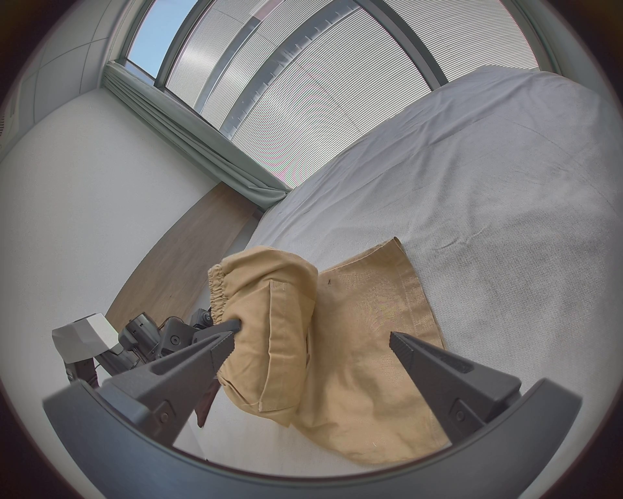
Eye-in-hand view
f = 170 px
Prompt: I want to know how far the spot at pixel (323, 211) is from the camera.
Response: About 539 mm

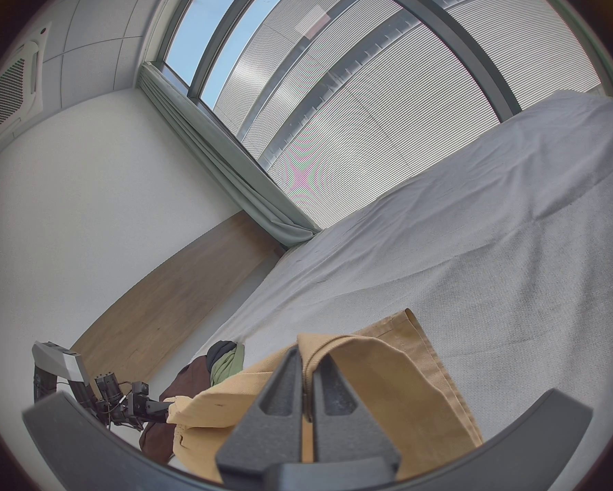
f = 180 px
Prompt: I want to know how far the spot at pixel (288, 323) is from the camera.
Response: About 412 mm

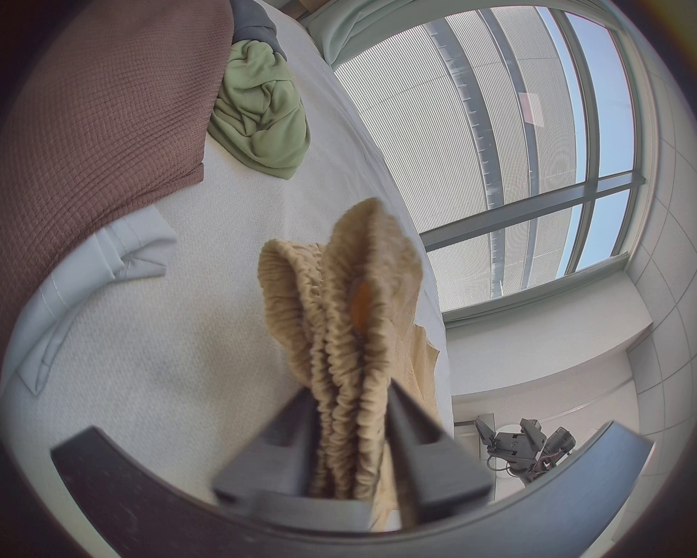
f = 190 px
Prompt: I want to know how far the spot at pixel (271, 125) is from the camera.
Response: About 104 mm

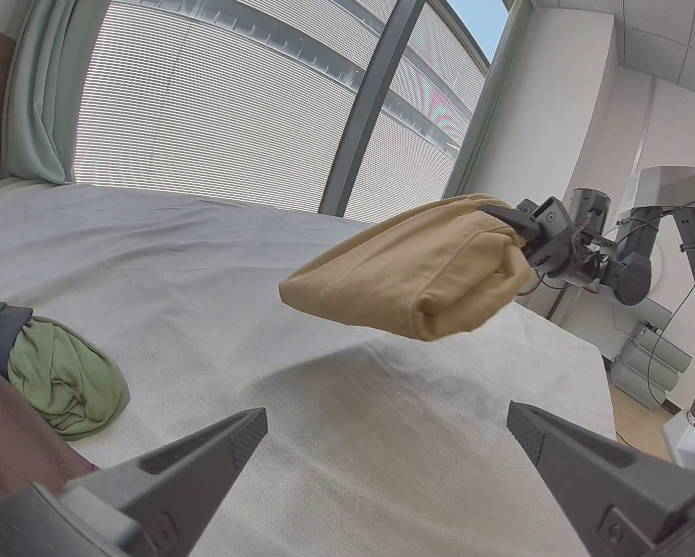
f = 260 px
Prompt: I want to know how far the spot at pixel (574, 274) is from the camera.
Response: About 244 mm

